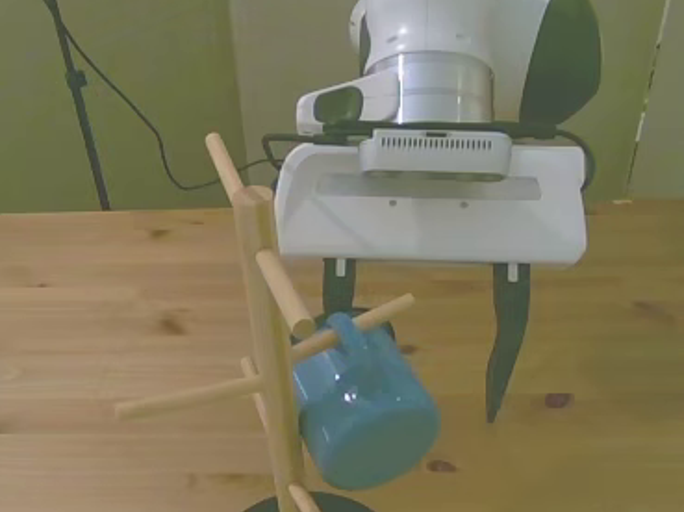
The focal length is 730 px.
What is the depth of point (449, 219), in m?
0.464
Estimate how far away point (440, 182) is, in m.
0.471
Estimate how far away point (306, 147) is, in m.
0.468
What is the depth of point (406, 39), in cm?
46.3
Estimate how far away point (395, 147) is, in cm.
46.9
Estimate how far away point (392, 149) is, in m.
0.471
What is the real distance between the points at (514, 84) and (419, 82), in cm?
12.3
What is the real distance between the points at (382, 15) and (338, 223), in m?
0.142
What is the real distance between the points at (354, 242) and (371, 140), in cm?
6.6
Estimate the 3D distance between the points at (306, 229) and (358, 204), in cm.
3.7
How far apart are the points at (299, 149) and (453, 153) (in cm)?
9.7
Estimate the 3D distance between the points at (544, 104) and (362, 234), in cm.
19.3
